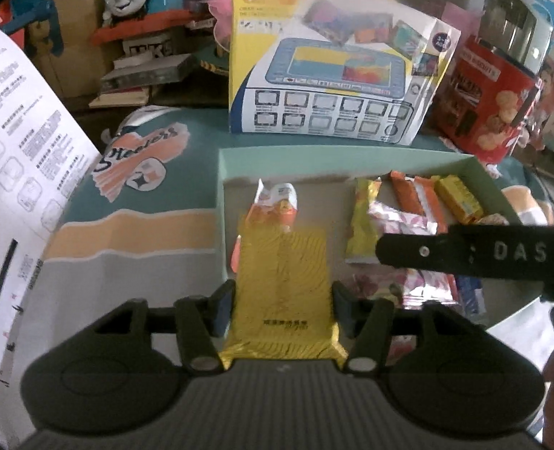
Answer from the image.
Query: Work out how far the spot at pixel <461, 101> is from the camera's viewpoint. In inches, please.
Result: 15
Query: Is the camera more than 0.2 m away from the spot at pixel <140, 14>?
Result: yes
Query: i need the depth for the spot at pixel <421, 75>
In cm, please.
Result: 30
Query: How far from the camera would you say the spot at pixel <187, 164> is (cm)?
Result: 34
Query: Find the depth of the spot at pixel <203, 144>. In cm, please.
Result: 37
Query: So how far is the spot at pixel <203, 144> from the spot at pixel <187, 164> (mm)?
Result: 48
